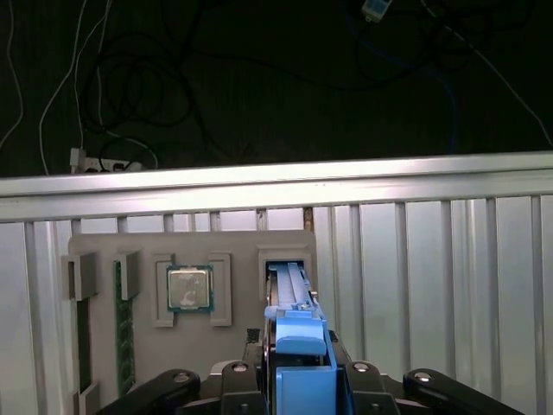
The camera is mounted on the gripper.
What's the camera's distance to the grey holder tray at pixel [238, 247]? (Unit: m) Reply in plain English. The camera is 0.284 metres from the grey holder tray at pixel [238, 247].
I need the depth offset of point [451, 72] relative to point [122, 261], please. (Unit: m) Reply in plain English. Close to 0.859 metres.
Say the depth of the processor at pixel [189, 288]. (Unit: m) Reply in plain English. It's 0.272 metres away.
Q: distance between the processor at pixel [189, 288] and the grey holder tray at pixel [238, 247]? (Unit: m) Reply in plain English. It's about 0.050 metres.
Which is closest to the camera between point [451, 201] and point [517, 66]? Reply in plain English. That's point [451, 201].
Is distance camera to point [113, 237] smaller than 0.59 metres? Yes
